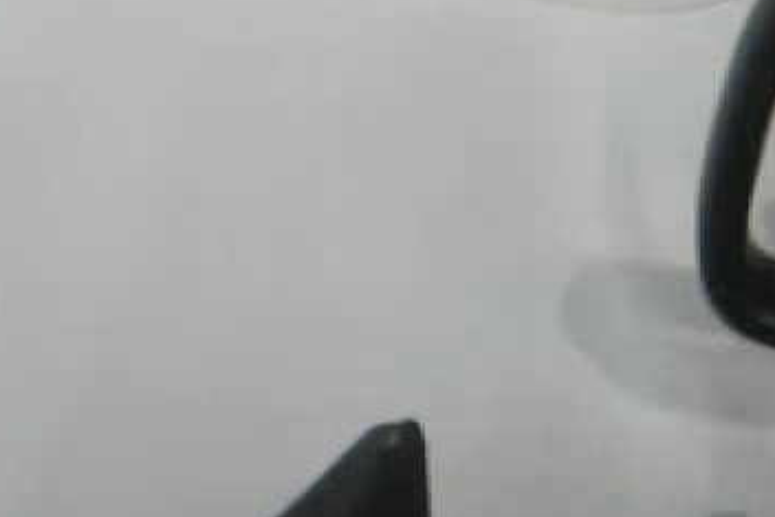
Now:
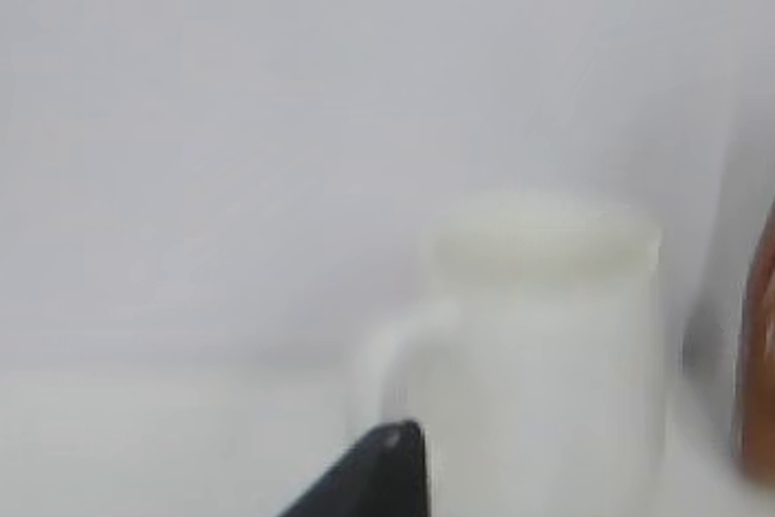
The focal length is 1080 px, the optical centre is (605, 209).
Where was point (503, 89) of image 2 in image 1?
out of view
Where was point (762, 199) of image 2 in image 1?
out of view
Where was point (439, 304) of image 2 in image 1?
out of view
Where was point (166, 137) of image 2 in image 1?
out of view
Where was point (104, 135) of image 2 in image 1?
out of view
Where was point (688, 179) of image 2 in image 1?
out of view
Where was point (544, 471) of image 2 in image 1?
out of view
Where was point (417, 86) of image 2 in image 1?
out of view
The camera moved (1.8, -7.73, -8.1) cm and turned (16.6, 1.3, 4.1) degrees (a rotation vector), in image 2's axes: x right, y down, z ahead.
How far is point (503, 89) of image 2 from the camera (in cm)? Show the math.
In image 1: out of view, so can't triangulate
Depth ≈ 43.1 cm
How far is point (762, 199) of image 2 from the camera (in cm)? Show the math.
In image 1: out of view, so can't triangulate
Depth ≈ 45.8 cm
